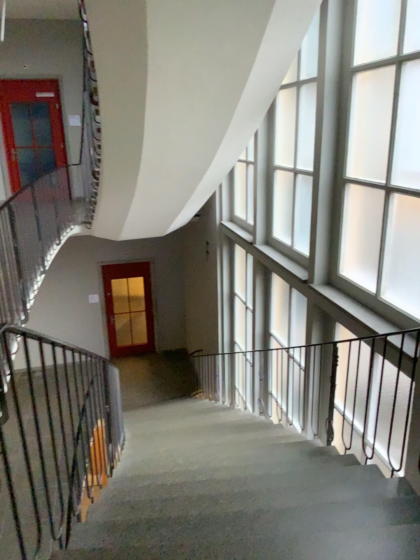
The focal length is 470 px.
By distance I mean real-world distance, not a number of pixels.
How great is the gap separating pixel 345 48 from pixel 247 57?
91cm

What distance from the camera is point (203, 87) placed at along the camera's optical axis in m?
3.61

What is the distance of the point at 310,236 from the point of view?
417cm

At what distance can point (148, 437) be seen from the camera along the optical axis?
4.36 m

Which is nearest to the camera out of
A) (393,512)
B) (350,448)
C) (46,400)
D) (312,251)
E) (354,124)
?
(46,400)

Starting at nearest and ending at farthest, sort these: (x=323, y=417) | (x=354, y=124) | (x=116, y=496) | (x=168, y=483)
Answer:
1. (x=116, y=496)
2. (x=168, y=483)
3. (x=323, y=417)
4. (x=354, y=124)

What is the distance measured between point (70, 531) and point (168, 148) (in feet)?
11.4

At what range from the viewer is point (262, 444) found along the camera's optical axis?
381 cm

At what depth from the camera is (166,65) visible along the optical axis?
332 centimetres

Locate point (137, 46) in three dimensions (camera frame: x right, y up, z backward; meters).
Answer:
(-0.48, 1.52, -3.11)

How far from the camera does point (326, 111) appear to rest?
3848 millimetres

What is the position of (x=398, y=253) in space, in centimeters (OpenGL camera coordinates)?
(131, 14, -322)

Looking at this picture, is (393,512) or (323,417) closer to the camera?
(393,512)

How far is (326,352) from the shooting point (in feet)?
12.0

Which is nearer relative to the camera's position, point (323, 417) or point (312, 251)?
point (323, 417)

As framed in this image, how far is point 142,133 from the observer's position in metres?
4.14

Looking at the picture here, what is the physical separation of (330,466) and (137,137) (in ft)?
10.2

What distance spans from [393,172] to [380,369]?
4.52 ft

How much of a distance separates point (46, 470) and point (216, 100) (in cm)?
301

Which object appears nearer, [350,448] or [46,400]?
[46,400]

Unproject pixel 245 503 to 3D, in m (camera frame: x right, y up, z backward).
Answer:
(0.17, -1.10, -2.23)

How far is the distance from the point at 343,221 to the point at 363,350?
156cm

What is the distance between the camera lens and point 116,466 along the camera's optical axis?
3.27 metres
